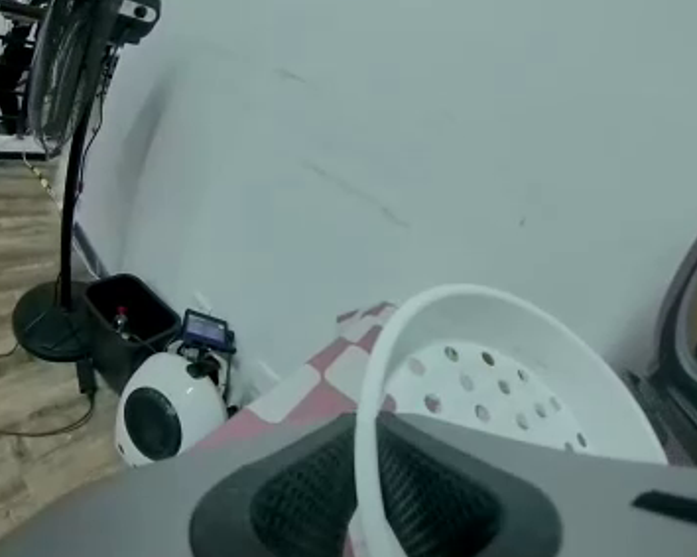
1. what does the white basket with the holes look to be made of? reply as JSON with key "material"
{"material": "plastic"}
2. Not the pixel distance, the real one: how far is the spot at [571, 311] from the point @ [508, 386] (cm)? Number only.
38.5
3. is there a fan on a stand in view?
Yes, there is.
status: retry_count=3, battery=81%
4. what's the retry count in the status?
3 retries
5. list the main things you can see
A standing fan, a black bin with a bottle in it, a rounded white device, a small screen, a white basket with holes, a pink and white checkered cloth and the dark gripper.
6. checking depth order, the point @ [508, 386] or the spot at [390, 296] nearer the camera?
point @ [508, 386]
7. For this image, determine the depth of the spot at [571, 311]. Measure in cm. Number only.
43.1
